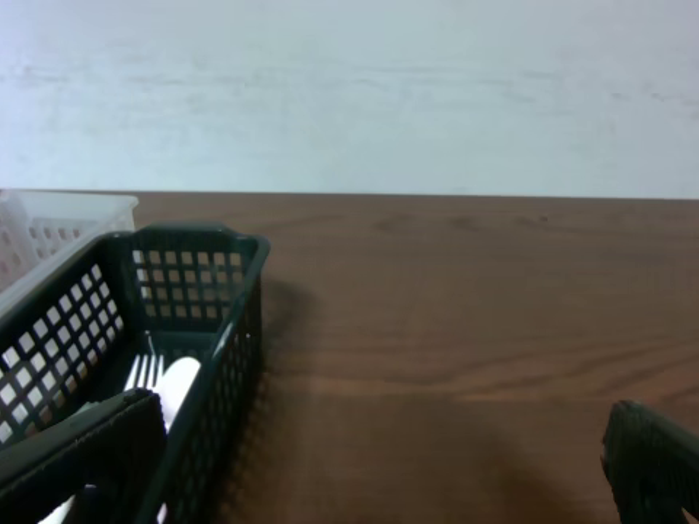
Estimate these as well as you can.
Does the TCP fall short of the black basket at (x=156, y=293) after 54 centimetres along its heading?
Answer: no
gripper has to go left to reach the black basket at (x=156, y=293)?
Answer: yes
